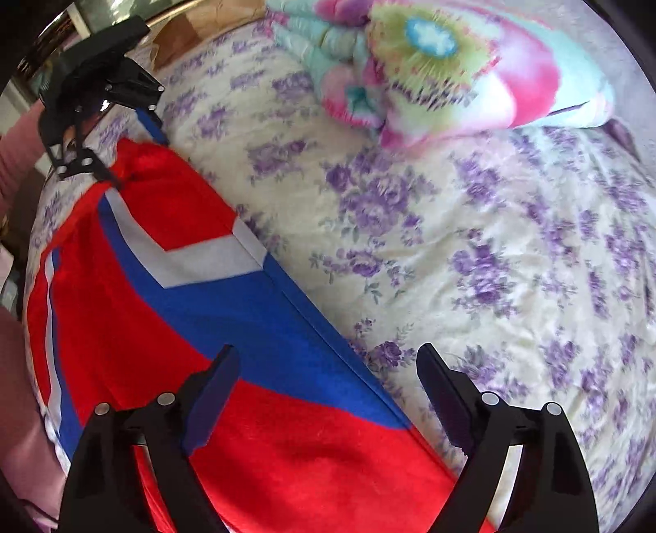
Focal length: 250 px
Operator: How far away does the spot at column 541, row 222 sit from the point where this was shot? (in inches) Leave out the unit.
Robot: 6
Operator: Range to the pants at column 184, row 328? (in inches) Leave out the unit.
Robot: 6
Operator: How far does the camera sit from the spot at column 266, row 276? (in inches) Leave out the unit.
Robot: 6
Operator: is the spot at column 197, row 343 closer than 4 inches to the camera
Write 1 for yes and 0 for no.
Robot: 0
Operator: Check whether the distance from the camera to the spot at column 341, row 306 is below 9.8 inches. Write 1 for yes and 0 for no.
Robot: 1
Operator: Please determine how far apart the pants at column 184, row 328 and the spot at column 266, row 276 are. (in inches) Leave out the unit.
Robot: 3
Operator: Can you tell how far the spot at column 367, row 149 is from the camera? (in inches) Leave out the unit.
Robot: 6
